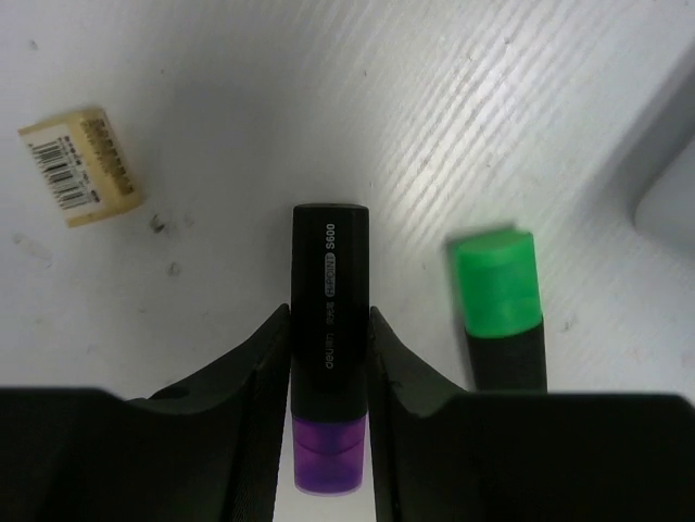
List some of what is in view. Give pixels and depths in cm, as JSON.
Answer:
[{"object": "purple highlighter", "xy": [329, 261], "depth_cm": 13.0}, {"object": "green highlighter", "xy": [497, 299], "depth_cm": 14.2}]

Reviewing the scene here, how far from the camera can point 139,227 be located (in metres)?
0.150

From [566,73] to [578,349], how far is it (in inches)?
3.99

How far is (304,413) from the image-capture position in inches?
5.61

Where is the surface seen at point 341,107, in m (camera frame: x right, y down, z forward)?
(-0.002, -0.051, 0.134)

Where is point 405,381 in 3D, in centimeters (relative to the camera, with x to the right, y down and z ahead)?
(1.1, 2.2, 8.3)

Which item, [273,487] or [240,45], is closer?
[273,487]

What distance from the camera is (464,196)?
144 mm

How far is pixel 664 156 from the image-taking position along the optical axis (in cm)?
13.8

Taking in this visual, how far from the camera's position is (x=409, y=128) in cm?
13.6

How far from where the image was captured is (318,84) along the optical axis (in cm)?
13.2

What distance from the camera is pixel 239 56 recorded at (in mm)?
129

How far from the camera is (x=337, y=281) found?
0.431ft

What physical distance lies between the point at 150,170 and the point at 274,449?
99mm

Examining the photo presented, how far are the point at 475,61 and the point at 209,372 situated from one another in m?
0.115

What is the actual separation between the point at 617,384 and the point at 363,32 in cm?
16.4

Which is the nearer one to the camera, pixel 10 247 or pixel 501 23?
pixel 501 23

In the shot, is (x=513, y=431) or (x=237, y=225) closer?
(x=513, y=431)
